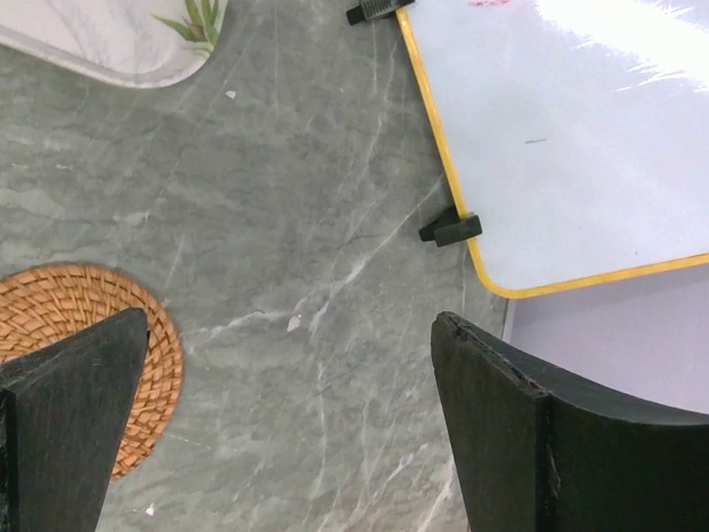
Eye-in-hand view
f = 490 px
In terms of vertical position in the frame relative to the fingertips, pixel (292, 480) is further down.
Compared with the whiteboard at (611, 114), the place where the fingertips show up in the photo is lower.
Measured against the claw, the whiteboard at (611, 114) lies right.
